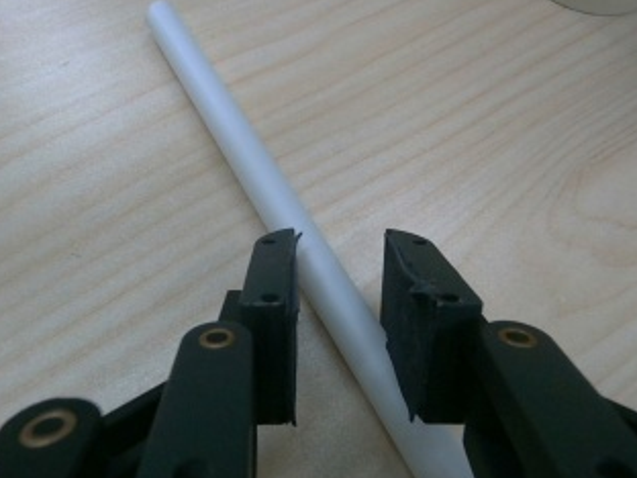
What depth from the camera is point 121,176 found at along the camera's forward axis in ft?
0.417

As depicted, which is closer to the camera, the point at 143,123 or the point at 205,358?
the point at 205,358

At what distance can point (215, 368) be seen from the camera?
6.1cm

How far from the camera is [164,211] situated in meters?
0.123

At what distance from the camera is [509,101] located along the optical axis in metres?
0.152

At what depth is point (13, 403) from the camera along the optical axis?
0.320ft

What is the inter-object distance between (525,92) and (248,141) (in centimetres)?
9.9

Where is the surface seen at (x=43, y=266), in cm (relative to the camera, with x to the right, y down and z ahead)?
(-7.2, 0.7, 11.3)

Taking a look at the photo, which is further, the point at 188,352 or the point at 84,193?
the point at 84,193

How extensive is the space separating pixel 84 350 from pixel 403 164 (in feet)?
0.331

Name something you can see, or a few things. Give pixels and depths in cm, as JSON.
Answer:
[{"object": "tube", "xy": [231, 125], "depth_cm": 12.7}]

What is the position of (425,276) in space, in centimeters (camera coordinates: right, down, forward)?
(1.9, 0.7, 8.0)

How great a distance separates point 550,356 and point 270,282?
44 mm

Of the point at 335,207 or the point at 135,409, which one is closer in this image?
the point at 135,409

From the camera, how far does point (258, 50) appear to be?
0.508 ft

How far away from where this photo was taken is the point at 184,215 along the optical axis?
0.402ft

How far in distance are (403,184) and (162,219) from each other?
0.070 m

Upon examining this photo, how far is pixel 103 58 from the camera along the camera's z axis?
0.148 metres
